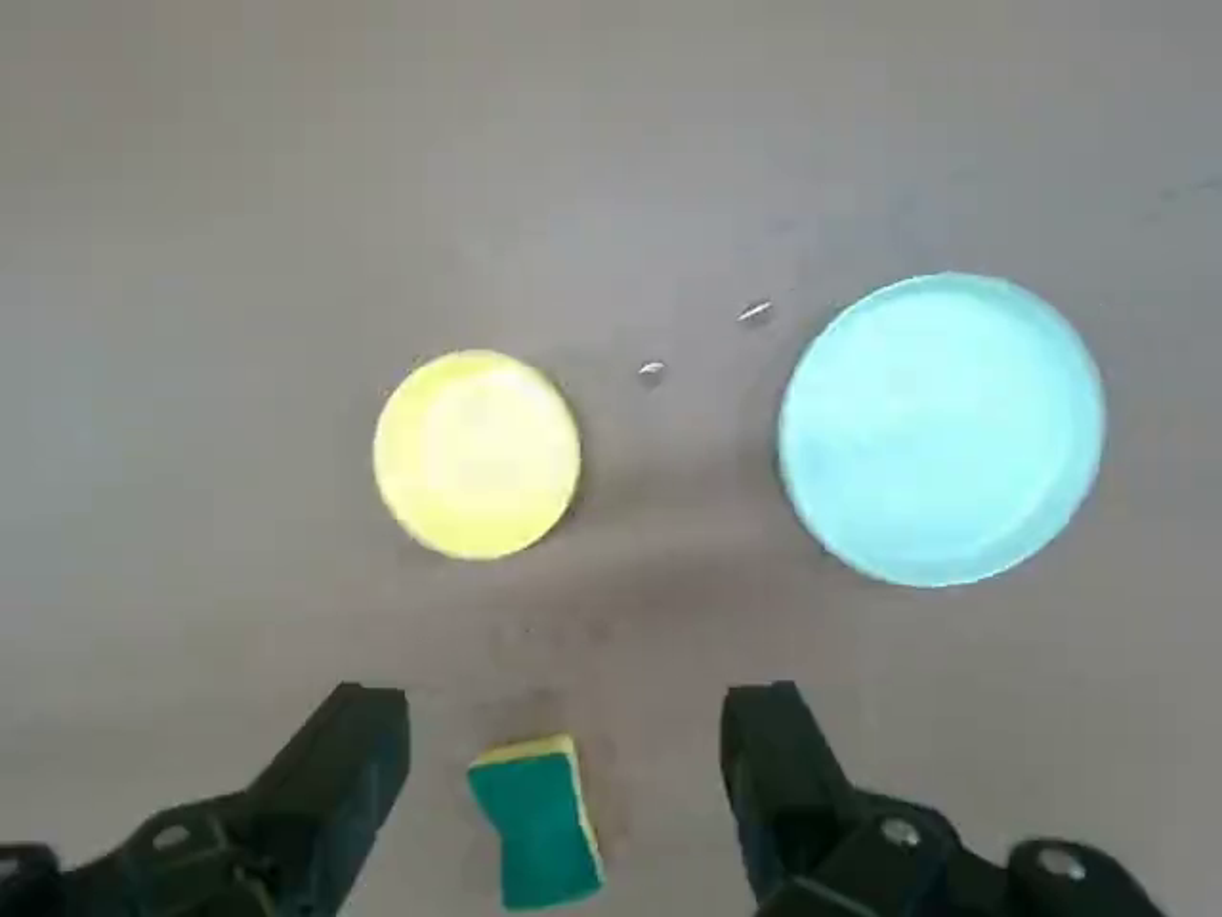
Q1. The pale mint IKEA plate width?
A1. 0.186 meters

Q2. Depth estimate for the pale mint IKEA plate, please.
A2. 0.446 meters

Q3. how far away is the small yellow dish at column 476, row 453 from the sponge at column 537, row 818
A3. 0.236 meters

